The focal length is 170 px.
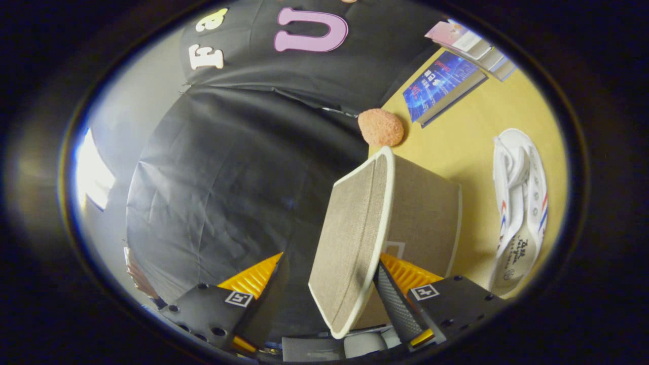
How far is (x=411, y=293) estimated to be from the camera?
0.214 feet

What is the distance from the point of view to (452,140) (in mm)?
268

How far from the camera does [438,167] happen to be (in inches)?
12.13

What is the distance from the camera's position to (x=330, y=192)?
75.7cm

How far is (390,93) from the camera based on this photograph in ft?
2.096

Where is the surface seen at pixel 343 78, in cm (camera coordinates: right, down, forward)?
(6.7, -60.5, 62.2)

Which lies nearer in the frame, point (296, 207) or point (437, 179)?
point (437, 179)

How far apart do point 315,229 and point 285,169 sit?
34.1 centimetres

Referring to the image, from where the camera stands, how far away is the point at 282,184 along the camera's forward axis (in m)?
0.717

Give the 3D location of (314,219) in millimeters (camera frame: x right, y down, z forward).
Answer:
(-63, 155, 720)

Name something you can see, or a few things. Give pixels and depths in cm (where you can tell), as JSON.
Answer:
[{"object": "white canvas shoe", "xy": [521, 213]}, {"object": "orange fuzzy ball", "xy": [381, 126], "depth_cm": 43.6}, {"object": "blue-covered book", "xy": [439, 83], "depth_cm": 24.9}, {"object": "beige fabric storage box", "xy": [428, 213], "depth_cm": 18.2}, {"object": "yellow table", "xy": [472, 137]}]

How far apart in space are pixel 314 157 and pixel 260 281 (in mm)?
727

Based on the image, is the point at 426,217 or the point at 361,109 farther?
the point at 361,109

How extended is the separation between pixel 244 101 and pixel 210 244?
886mm

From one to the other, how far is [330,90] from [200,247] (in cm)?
109.1

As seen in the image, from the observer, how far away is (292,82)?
0.689m

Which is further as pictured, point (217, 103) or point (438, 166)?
point (217, 103)

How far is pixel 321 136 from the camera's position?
81.0 centimetres
